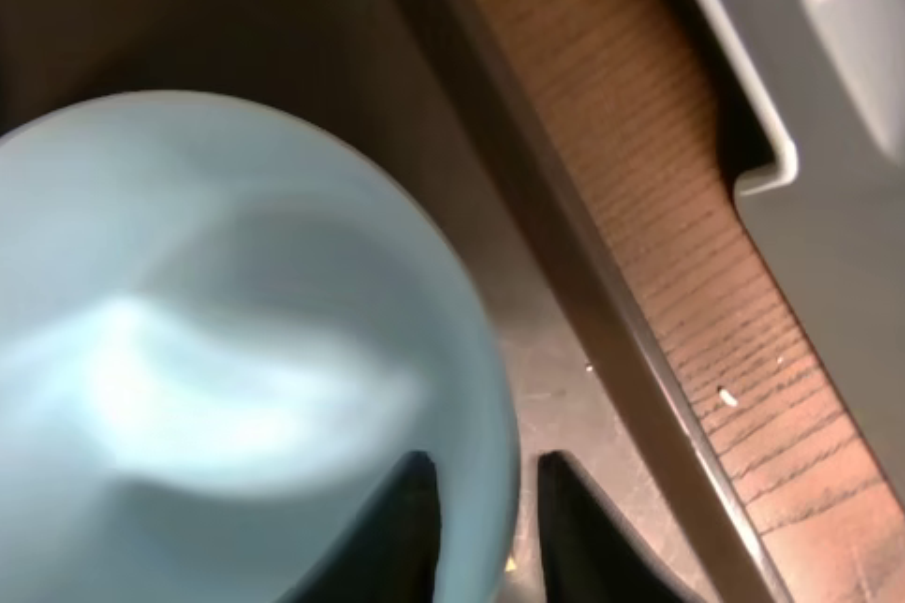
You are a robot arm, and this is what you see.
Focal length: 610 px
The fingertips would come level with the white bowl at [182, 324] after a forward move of 1.7 inches.
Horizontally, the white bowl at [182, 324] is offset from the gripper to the left.
